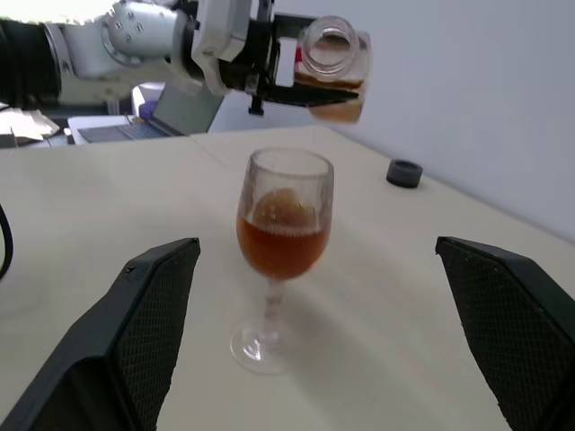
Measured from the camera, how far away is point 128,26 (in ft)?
0.863

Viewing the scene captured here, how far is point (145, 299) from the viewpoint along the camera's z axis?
6.8 centimetres

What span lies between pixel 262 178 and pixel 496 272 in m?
0.162

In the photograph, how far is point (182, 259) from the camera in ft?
0.296

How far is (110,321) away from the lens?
0.204 feet

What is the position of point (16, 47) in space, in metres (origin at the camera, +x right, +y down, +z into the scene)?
(-0.203, -0.130, 0.265)

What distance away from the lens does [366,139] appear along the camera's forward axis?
2.804 feet

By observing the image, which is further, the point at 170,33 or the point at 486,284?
the point at 170,33

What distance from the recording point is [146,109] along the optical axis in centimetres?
119.6

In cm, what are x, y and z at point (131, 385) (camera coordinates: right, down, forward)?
(-2.7, 3.0, 6.3)

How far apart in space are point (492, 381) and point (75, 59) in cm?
33.2

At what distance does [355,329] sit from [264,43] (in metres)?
0.263

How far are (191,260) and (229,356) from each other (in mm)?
224

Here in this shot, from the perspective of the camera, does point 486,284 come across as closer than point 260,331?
Yes

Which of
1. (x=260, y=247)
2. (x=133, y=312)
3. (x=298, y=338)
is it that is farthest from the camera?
(x=298, y=338)

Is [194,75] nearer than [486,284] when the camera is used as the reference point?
No

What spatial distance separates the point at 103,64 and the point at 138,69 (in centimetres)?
2.6

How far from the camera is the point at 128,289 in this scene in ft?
0.228

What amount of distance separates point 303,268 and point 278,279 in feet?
0.072

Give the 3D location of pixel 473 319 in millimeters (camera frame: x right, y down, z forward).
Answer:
(46, 25, 86)

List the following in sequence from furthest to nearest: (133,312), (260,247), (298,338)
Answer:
(298,338) > (260,247) > (133,312)

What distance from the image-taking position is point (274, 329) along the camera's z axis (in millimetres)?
327

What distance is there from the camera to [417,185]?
0.669 m
